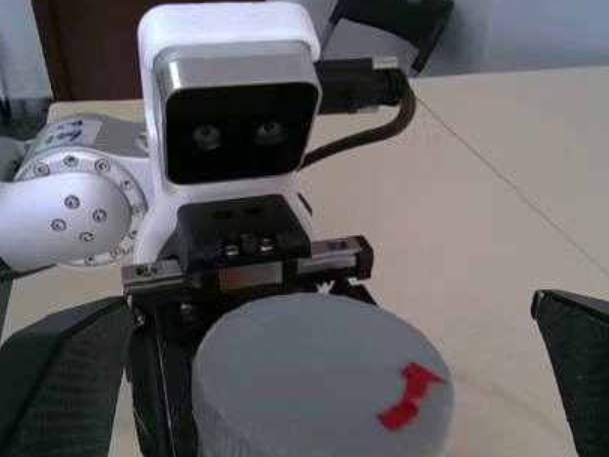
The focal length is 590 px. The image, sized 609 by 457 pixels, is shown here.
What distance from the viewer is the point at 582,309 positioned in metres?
0.09

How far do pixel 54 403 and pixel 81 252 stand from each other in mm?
186

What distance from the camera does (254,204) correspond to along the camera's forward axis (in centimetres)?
18.2

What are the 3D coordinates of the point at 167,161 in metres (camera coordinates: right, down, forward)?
(-0.038, -0.019, 0.162)

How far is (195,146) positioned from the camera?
15.9cm

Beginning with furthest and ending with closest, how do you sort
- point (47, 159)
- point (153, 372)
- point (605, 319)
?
1. point (47, 159)
2. point (153, 372)
3. point (605, 319)

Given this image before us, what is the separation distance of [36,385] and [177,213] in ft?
0.39

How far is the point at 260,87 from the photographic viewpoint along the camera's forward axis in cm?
14.6

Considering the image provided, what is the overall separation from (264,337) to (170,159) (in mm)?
78

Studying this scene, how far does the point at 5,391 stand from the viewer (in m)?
0.06

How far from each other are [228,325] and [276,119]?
0.07 metres

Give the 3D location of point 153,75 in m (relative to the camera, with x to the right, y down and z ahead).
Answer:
(-0.037, -0.038, 0.147)

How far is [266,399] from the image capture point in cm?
8.7

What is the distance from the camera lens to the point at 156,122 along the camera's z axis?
6.13 inches

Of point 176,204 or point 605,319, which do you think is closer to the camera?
point 605,319

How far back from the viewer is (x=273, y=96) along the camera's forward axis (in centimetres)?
15.1

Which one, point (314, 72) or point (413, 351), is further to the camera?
point (314, 72)

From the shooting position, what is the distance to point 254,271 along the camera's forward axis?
162mm

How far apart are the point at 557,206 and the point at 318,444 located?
459mm

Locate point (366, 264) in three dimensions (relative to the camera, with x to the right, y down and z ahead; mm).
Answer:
(19, 11, 177)

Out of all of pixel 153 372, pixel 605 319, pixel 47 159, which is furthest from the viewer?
pixel 47 159

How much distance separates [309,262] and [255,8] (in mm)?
69

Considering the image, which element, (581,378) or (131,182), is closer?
(581,378)
